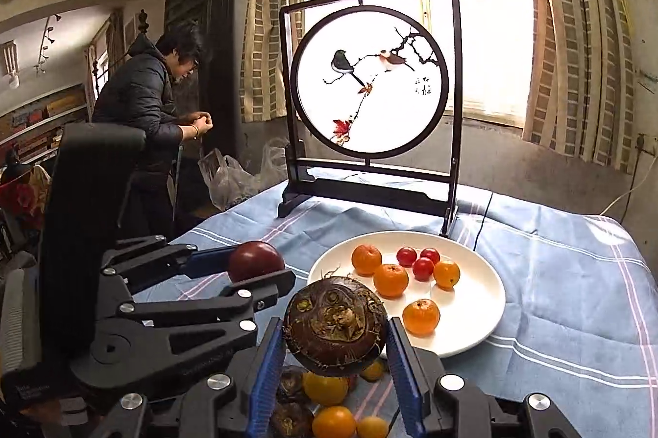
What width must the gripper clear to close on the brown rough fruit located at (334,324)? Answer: About 1.5 inches.
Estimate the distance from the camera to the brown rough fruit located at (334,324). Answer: About 4.2 inches.
